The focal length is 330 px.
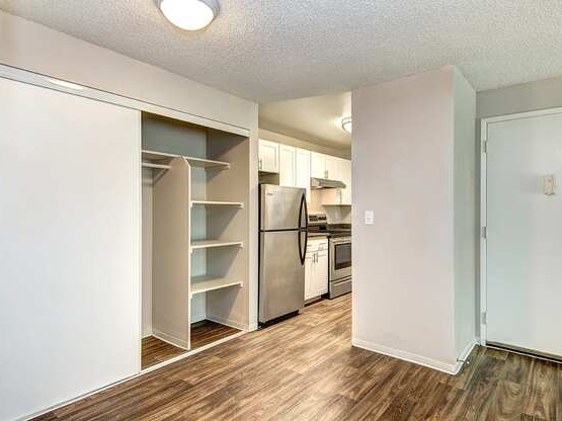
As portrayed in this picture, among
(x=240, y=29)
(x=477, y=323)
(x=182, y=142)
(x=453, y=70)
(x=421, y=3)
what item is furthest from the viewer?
(x=182, y=142)

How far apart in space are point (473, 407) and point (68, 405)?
268 centimetres

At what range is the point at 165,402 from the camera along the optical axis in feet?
7.46

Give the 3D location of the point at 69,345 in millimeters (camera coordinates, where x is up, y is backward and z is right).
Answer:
(-911, -2295, -1419)

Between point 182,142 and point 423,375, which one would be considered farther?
point 182,142

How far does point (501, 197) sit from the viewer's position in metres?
2.96

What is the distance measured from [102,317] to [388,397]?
83.3 inches

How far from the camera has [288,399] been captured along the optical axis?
2.26 meters

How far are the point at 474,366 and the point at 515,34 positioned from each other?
252cm

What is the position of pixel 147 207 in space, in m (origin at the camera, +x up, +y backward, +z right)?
(0.03, -3.47, -1.37)

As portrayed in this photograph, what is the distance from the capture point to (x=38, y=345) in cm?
216

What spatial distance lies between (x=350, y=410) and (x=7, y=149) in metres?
2.66

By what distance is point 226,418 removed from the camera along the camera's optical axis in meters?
2.07

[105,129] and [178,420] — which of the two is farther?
[105,129]

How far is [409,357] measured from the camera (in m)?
2.75

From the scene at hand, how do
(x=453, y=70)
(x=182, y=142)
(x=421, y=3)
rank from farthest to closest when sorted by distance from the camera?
(x=182, y=142)
(x=453, y=70)
(x=421, y=3)

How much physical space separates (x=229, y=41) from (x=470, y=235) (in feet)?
8.59

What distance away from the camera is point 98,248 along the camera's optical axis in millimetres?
2433

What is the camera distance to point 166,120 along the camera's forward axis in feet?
10.1

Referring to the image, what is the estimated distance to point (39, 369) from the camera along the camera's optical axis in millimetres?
2170

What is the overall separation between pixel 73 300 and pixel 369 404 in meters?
2.12

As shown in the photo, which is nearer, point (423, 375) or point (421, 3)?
point (421, 3)

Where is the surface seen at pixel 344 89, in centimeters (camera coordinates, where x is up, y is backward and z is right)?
(115, -309, 61)
